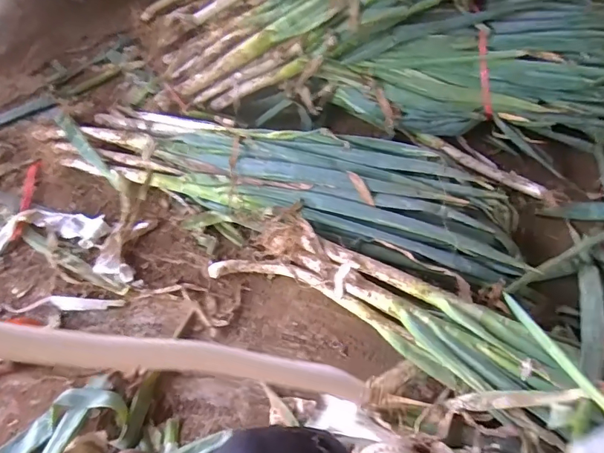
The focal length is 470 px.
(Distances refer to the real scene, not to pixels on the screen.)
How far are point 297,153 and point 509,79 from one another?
1.508 feet

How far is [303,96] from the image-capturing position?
3.449 feet

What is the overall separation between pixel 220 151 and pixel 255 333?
1.212 feet

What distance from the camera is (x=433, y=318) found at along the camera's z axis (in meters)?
0.729

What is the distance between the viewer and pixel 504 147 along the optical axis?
1033 millimetres

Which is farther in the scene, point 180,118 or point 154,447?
point 180,118

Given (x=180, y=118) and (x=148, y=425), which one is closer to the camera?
(x=148, y=425)

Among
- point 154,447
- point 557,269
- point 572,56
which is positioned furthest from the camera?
point 572,56

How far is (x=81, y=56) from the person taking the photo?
1.293m

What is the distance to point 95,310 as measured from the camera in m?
0.813

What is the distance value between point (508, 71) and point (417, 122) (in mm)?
201

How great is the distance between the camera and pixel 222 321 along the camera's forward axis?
2.598 ft

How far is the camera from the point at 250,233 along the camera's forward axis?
89.3cm

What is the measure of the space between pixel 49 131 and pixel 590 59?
1.133 metres

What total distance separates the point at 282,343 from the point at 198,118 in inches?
21.90

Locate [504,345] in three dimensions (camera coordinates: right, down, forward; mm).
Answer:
(302, 178, 692)

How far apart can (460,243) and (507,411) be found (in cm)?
29.3

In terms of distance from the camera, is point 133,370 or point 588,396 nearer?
point 588,396

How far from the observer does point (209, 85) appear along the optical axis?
1.045 meters

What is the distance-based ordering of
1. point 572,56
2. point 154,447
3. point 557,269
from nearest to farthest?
1. point 154,447
2. point 557,269
3. point 572,56

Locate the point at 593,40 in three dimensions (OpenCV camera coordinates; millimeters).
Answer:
(567, -361, 898)

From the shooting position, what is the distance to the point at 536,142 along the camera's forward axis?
0.998m

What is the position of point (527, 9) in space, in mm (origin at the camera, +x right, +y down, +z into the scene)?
(467, -449, 959)
